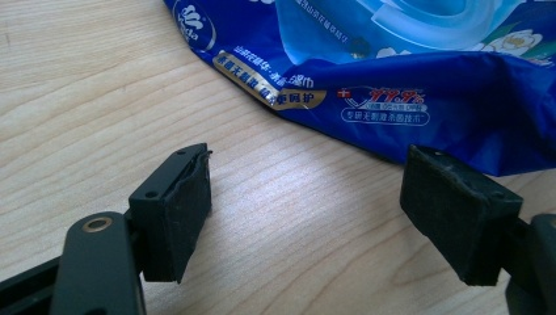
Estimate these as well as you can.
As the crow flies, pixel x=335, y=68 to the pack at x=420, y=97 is 3.2 cm.
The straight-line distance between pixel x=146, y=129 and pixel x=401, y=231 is 10.8 cm.
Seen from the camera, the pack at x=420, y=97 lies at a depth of 9.9 cm.
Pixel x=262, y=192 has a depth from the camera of 10.8 cm.
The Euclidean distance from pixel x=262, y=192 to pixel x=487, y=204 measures 7.0 cm.
